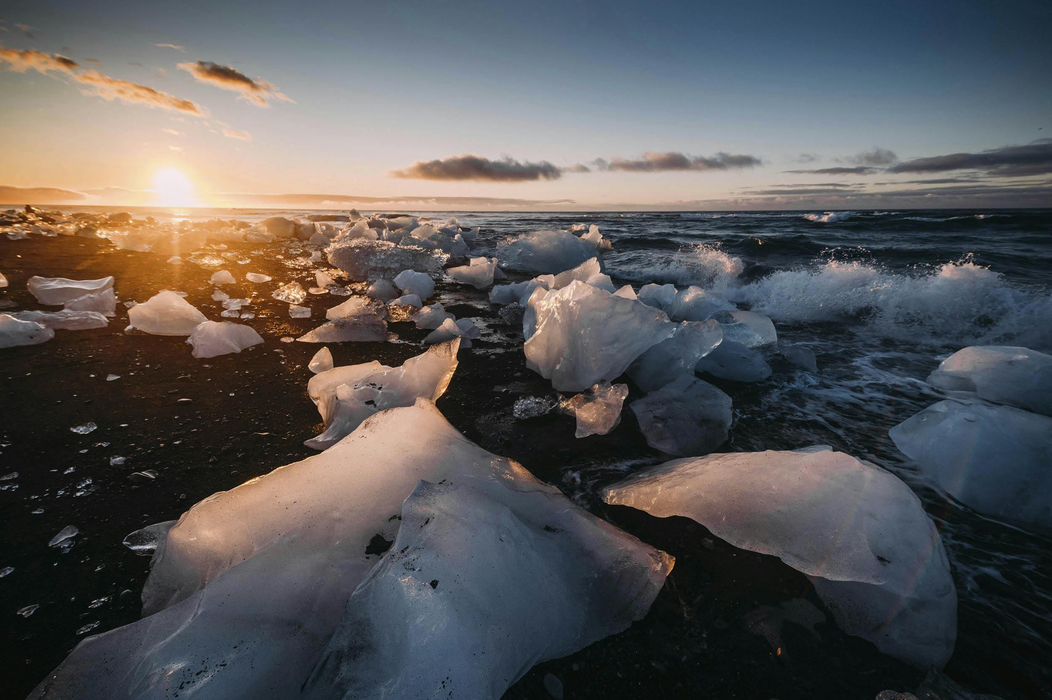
The distance from the small ice fragment at pixel column 222, row 338 to the ice with dark sediment at pixel column 821, row 537 is 2.45 m.
The photo places the ice with dark sediment at pixel column 821, row 537 at a depth of 1.15 m.
The small ice fragment at pixel column 222, row 338 sits 2.21 m from the camera.
The camera's distance to the spot at column 118, row 566 comes out to 1.15 m.
